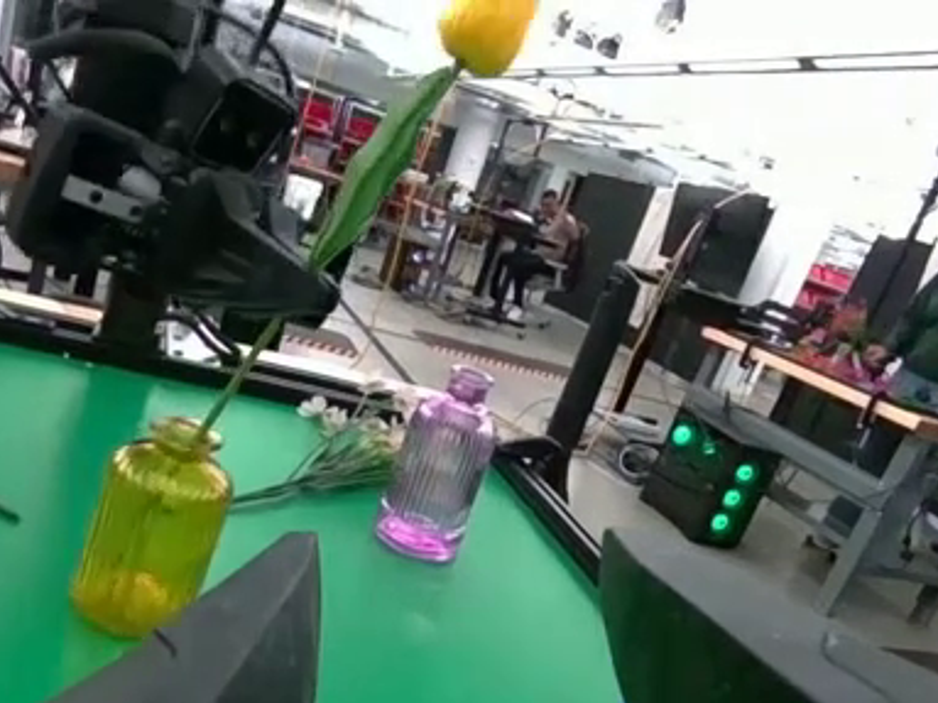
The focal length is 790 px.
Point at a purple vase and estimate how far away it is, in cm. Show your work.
Pixel: (451, 432)
Endpoints: (408, 555), (475, 371)
Apparent span = √((475 − 408)² + (555 − 371)²) = 196 px
Real span ≈ 13.4 cm
Distance from the camera = focal length × real span / apparent span = 790 × 13.4 / 196 = 54.0 cm
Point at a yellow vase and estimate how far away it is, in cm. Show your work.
Pixel: (150, 542)
Endpoints: (124, 634), (188, 421)
Apparent span = √((188 − 124)² + (634 − 421)²) = 222 px
Real span ≈ 10.4 cm
Distance from the camera = focal length × real span / apparent span = 790 × 10.4 / 222 = 37.0 cm
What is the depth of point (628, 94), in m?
5.389
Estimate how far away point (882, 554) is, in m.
3.304
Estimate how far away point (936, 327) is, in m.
3.192
